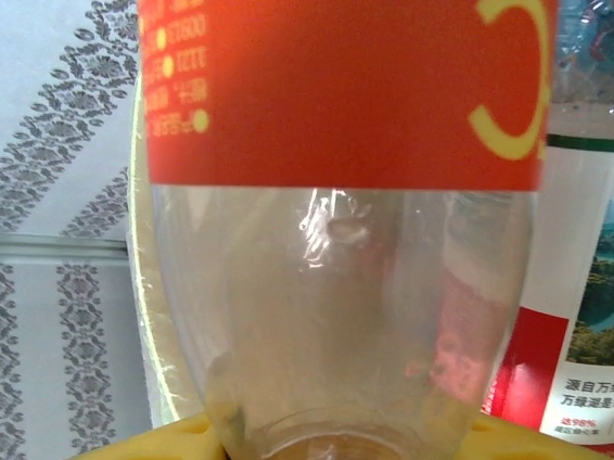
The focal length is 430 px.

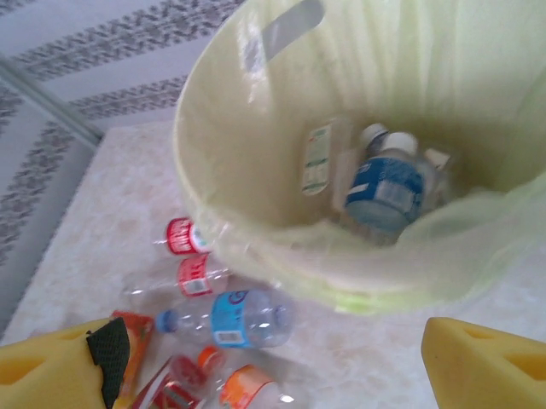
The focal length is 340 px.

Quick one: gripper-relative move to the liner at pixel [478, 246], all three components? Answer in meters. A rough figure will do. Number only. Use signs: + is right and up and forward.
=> (+0.08, +0.00, +0.04)
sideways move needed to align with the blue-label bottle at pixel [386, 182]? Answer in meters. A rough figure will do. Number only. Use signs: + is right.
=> +0.10
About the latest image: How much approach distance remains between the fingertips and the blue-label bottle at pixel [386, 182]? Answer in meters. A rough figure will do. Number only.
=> 0.20
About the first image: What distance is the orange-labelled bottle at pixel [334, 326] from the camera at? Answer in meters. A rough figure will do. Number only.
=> 0.06
